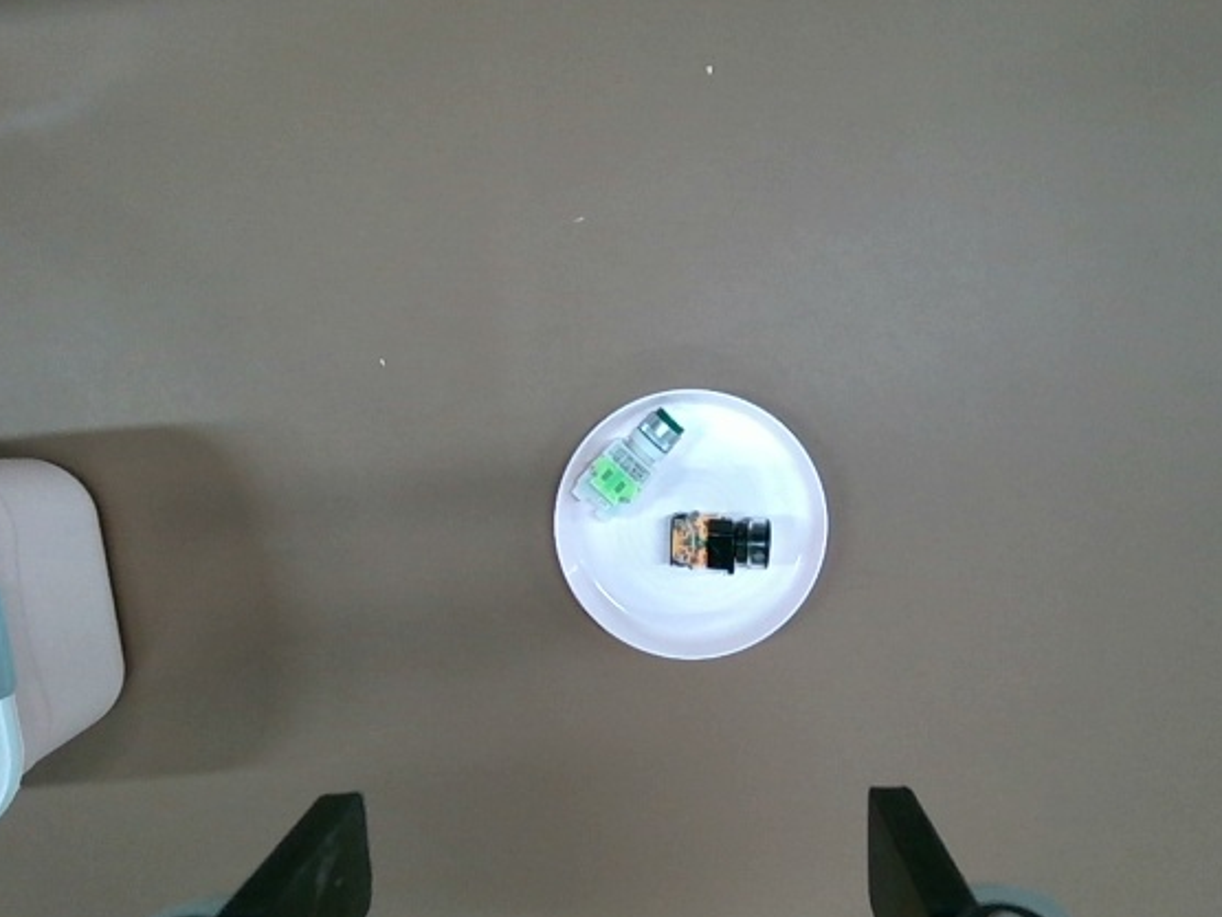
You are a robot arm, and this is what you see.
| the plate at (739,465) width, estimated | 187 mm |
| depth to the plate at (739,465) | 584 mm |
